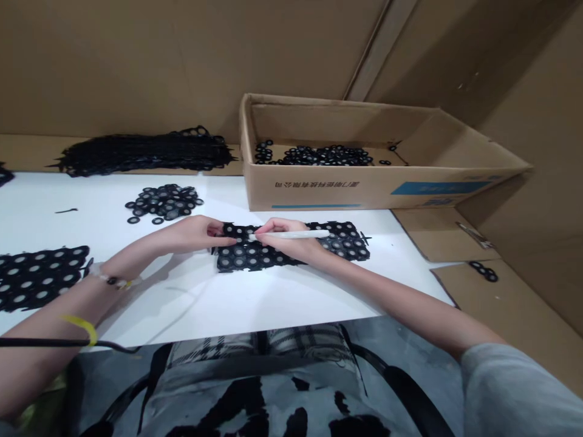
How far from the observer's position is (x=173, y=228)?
23.7 centimetres

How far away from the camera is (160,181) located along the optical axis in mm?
388

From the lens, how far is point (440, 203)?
45.3cm

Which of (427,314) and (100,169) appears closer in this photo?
(427,314)

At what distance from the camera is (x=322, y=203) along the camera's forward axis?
1.249ft

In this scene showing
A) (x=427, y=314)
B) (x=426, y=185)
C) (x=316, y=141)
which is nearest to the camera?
(x=427, y=314)

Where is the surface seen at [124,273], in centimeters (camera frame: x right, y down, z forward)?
(-18.6, 8.1, 19.8)

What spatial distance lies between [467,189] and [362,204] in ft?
0.662

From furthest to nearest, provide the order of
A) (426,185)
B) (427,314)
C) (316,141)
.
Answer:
(316,141) → (426,185) → (427,314)

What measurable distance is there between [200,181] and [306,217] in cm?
26.1

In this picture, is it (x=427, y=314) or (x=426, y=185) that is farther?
(x=426, y=185)

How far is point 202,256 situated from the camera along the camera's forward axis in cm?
30.0

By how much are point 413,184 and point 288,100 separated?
346mm

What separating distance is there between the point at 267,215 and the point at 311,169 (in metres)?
0.158

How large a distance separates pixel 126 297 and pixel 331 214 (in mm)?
384

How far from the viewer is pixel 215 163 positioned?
0.445 metres

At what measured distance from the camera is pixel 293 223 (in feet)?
0.968

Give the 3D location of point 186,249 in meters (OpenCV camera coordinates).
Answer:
(-0.136, 0.053, 0.236)

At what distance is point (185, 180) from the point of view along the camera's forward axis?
404 mm

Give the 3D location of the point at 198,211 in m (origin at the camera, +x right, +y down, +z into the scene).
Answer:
(-0.183, -0.019, 0.360)

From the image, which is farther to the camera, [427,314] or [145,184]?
[145,184]

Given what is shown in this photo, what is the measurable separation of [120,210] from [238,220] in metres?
0.214

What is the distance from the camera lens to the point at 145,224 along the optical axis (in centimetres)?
31.9
